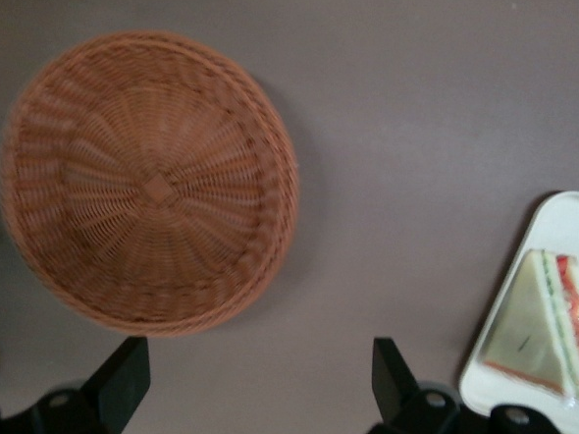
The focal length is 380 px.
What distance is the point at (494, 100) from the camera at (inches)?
15.1 inches.

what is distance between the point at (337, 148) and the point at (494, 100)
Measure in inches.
6.5 inches.

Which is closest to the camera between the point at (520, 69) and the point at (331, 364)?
The point at (520, 69).

